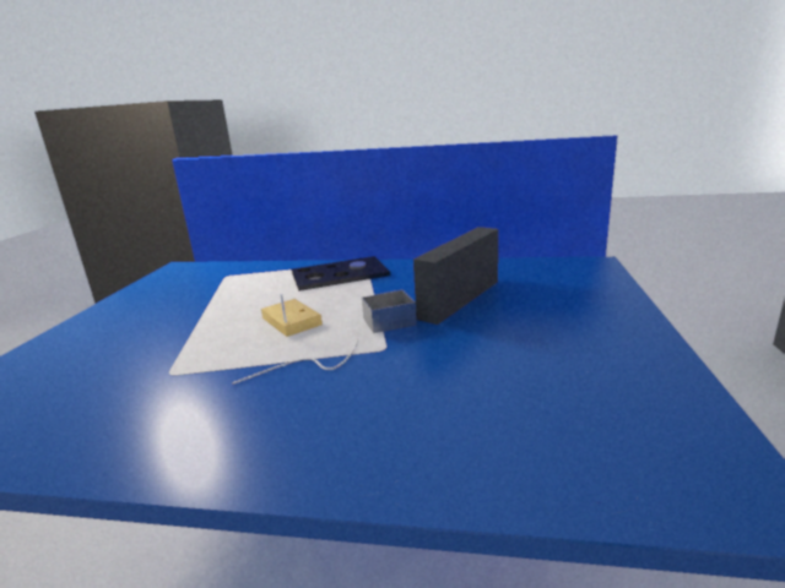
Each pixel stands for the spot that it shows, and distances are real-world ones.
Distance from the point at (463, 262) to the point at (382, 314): 18.6 cm
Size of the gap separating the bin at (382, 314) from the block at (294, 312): 7.6 cm
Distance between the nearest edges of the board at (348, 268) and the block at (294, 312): 9.4 cm
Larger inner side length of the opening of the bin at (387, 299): 7.7 cm
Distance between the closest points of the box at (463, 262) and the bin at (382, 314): 0.8 cm
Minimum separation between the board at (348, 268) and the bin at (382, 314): 20.4 cm
